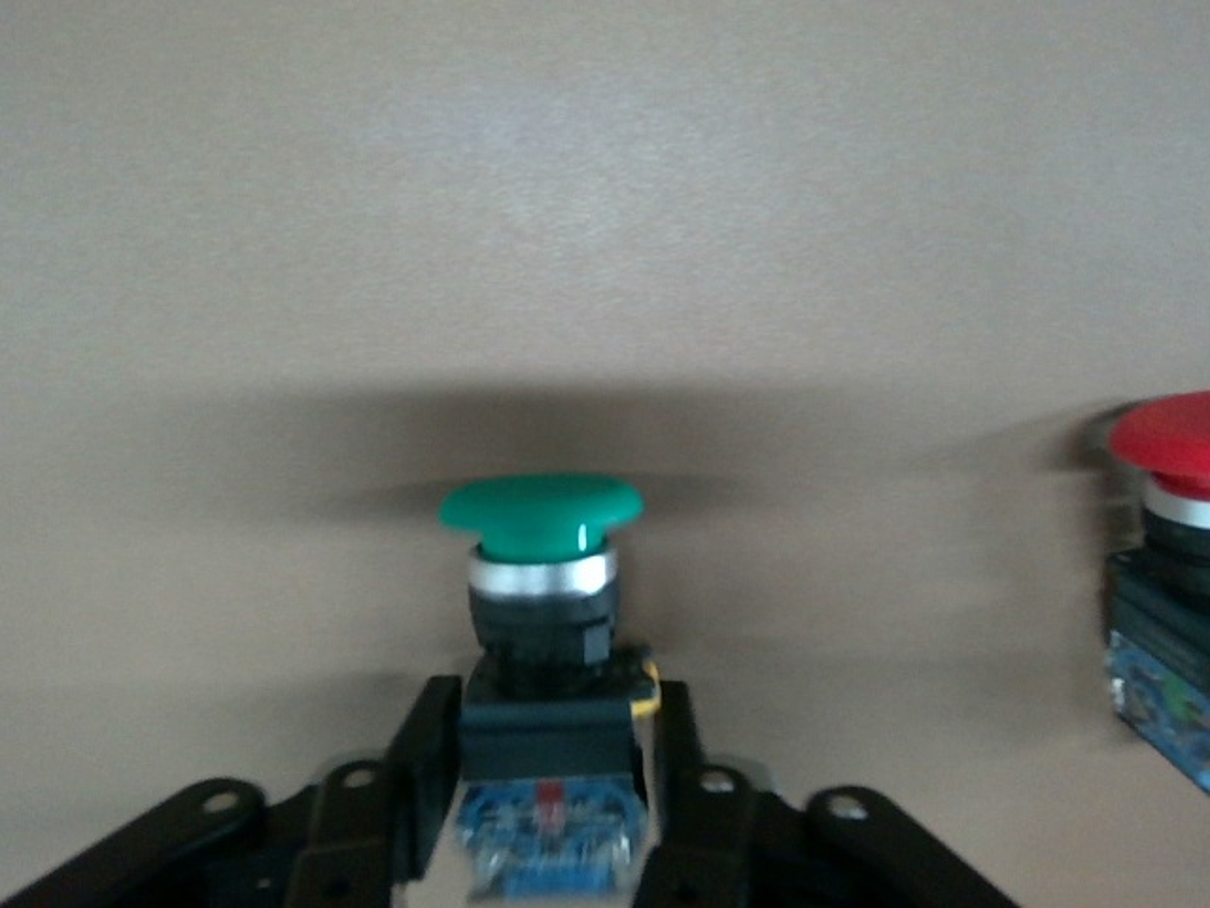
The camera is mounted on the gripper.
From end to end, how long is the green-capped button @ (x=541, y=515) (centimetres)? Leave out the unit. 3.9
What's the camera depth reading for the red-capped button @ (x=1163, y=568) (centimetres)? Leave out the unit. 14.5
